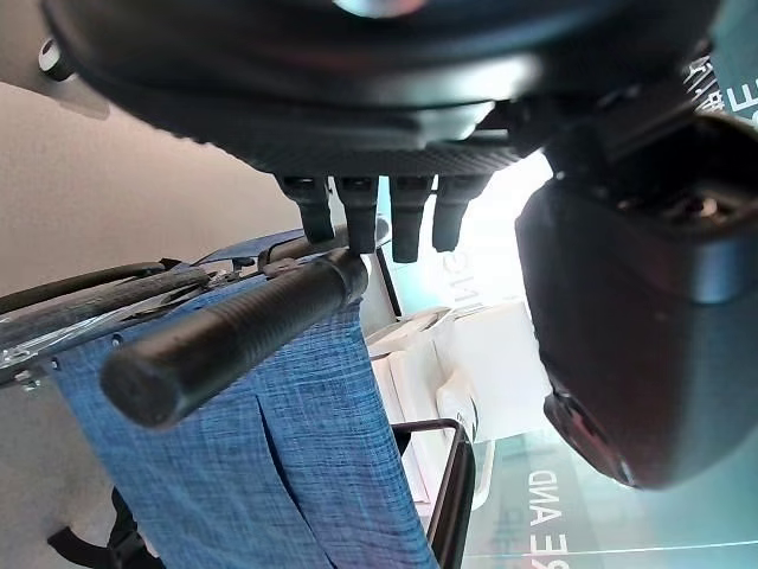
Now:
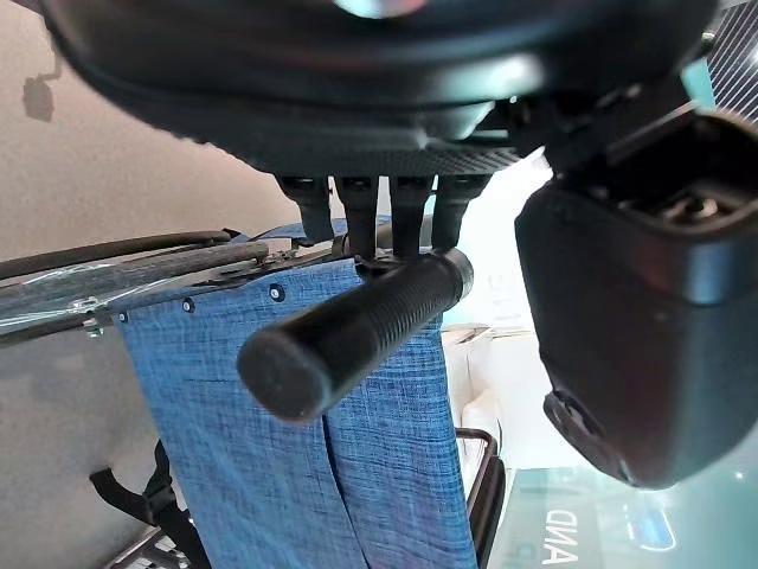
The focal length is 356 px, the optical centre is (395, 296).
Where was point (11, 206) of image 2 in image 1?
out of view
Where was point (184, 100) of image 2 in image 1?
on the gripper
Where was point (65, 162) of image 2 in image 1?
out of view
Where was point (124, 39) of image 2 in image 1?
on the gripper
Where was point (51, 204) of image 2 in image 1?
out of view
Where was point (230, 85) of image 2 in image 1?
on the gripper
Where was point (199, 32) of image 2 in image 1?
on the gripper
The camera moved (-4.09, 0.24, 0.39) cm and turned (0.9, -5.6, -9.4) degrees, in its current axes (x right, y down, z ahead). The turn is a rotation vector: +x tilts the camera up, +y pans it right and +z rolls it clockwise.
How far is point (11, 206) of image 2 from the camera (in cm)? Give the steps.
Same point in image 1: out of view, so can't triangulate
Depth by eye ≈ 58.1 cm
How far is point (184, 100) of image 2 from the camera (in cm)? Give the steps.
Same point in image 1: it moves with the camera, so can't triangulate
Depth by eye ≈ 5.4 cm
